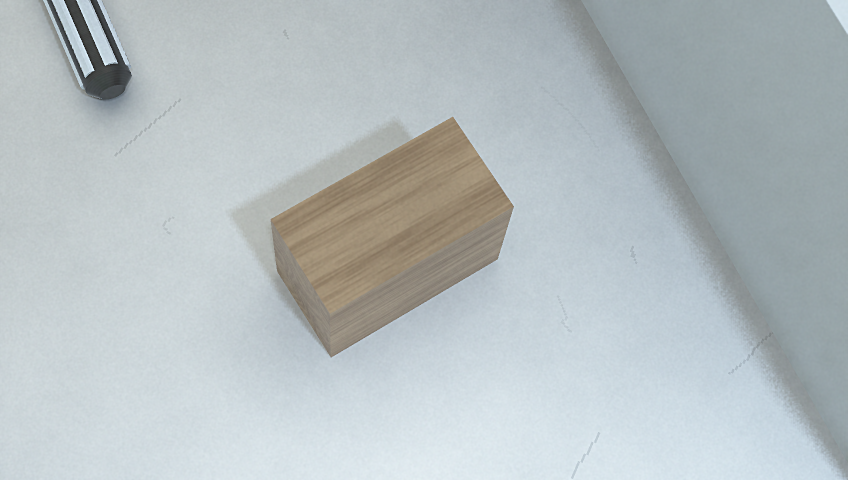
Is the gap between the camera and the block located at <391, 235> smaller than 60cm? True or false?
true
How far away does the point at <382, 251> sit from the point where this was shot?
The z-distance from the camera to the point at <382, 251> is 37.7cm.
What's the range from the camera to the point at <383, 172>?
The point at <383, 172> lies at roughly 38.4cm from the camera.
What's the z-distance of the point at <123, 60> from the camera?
The camera is separated from the point at <123, 60> by 42.5cm.
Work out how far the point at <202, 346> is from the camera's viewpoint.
The point at <202, 346> sits 41.0cm from the camera.
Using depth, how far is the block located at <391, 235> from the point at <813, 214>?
Between the block located at <391, 235> and the point at <813, 214>, the distance is 10.0cm.
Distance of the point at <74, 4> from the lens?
Along the camera's viewing axis, the point at <74, 4> is 42.5cm out.
